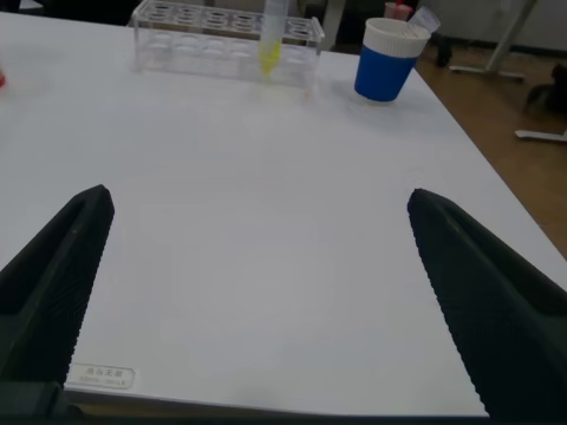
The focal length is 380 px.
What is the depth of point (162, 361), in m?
0.228
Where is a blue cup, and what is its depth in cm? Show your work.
Position in the image: (396, 39)
Edges: (361, 55), (414, 66)
Span in pixels = √((414 - 361)² + (66 - 55)²) = 54 px
Real span ≈ 6.5 cm
Depth = focal length × real span / span in pixels = 380 × 6.5 / 54 = 45.7 cm
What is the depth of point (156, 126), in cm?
41.7
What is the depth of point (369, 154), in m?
0.419
